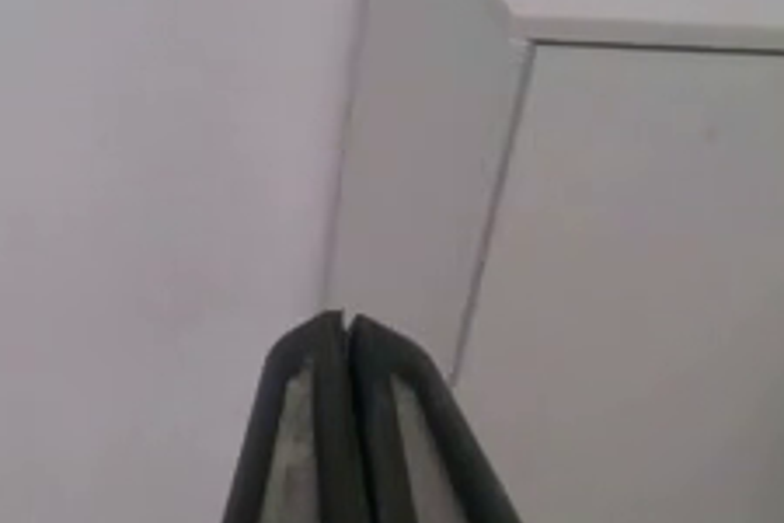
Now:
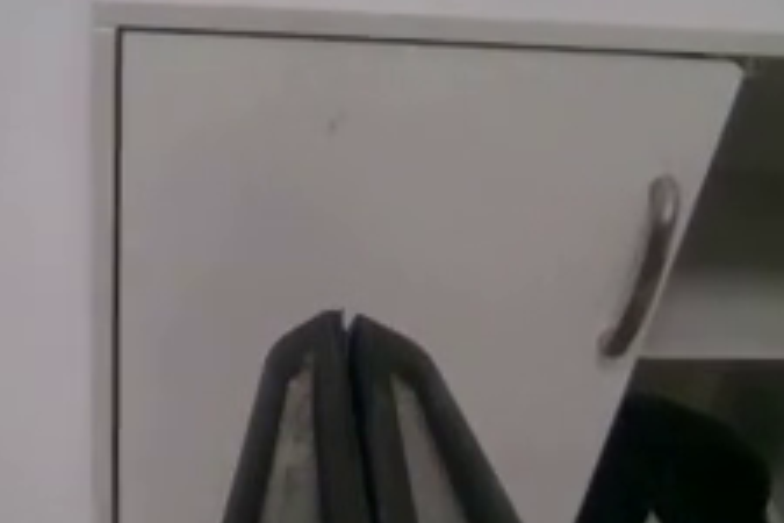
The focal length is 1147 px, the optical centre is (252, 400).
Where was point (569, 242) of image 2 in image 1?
out of view
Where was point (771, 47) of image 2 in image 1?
out of view
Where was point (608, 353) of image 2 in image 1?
out of view
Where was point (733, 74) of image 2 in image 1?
out of view
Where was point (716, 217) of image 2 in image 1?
out of view
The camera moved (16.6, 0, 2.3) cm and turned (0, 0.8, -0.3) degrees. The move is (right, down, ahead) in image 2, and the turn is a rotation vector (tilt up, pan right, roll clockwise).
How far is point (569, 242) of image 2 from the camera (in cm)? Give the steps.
In image 1: out of view, so can't triangulate
Estimated depth ≈ 54.4 cm
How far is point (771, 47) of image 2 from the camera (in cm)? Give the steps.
In image 1: out of view, so can't triangulate
Estimated depth ≈ 49.2 cm
